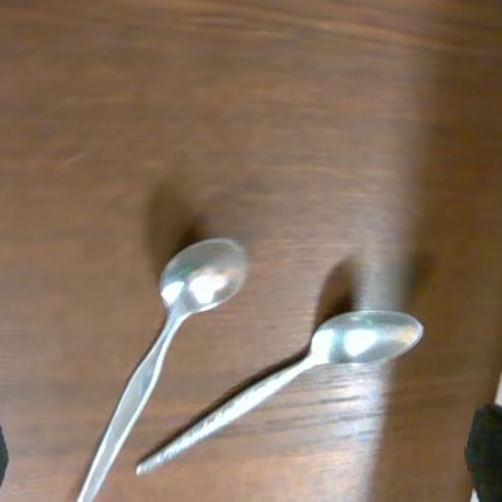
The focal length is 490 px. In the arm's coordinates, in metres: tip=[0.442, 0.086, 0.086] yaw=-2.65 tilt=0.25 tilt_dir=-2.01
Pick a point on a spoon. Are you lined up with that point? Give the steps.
Spoon: pixel (202, 276)
Where the gripper would land: (190, 287)
Gap right in the image: about 0.004 m
Gap up in the image: about 0.003 m
Image right, in the arm's axes = (cos(yaw), sin(yaw)) = (cos(-2.65), sin(-2.65)) = (-0.882, -0.472)
Image up, in the arm's axes = (-sin(yaw), cos(yaw)) = (0.472, -0.882)
Move = gap right * image right + gap up * image up = 0.004 * (-0.882, -0.472) + 0.003 * (0.472, -0.882) = (-0.002, -0.005) m
Target = tip + move = (0.442, 0.086) + (-0.002, -0.005) = (0.440, 0.081) m
Distance to move = sqrt((-0.002)^2 + (-0.005)^2) = 0.005 m
Lined up (within 0.02 m)? 0.005 < 0.02, so yes
